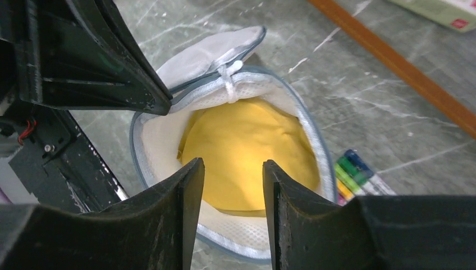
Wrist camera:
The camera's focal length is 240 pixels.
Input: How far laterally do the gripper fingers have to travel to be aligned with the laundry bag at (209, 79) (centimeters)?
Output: Estimate: 2.3 centimeters left.
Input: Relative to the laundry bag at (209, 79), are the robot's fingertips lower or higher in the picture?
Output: In the picture, the robot's fingertips appear lower than the laundry bag at (209, 79).
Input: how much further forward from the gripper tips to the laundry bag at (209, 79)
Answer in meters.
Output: Still 0.087 meters.
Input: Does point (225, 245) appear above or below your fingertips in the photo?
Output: In the photo, point (225, 245) is below the fingertips.
